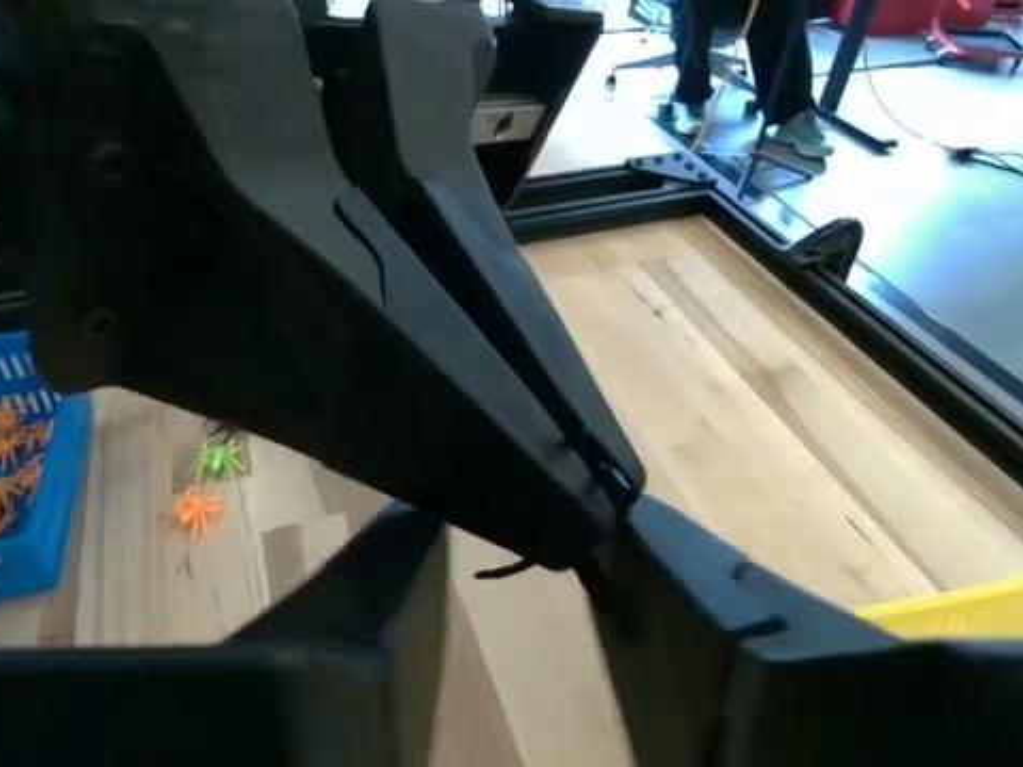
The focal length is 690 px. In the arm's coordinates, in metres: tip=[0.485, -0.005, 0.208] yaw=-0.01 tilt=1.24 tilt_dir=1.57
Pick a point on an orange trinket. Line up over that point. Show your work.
Orange trinket: pixel (201, 512)
Spot straight below the gripper: (528, 502)
Offset right in the image ≈ -0.153 m
Offset up in the image ≈ 0.167 m
Image right, in the arm's axes = (cos(yaw), sin(yaw)) = (cos(-0.01), sin(-0.01)) = (1.000, -0.010)
Image up, in the arm's axes = (-sin(yaw), cos(yaw)) = (0.010, 1.000)
Move = offset right × image right + offset up × image up = -0.153 × (1.000, -0.010) + 0.167 × (0.010, 1.000) = (-0.151, 0.169) m
Target = tip + move = (0.485, -0.005) + (-0.151, 0.169) = (0.334, 0.164) m
Distance to move = √((-0.151)² + 0.169²) = 0.227 m
Lined up before the move (within 0.02 m)? 0.227 ≥ 0.02, so no
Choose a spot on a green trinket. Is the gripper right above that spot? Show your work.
Green trinket: pixel (220, 452)
Spot straight below the gripper: (528, 502)
Offset right in the image ≈ -0.153 m
Offset up in the image ≈ 0.209 m
Image right, in the arm's axes = (cos(yaw), sin(yaw)) = (cos(-0.01), sin(-0.01)) = (1.000, -0.010)
Image up, in the arm's axes = (-sin(yaw), cos(yaw)) = (0.010, 1.000)
Move = offset right × image right + offset up × image up = -0.153 × (1.000, -0.010) + 0.209 × (0.010, 1.000) = (-0.151, 0.211) m
Target = tip + move = (0.485, -0.005) + (-0.151, 0.211) = (0.334, 0.206) m
Distance to move = √((-0.151)² + 0.211²) = 0.259 m
Lined up (within 0.02 m)? 0.259 ≥ 0.02, so no
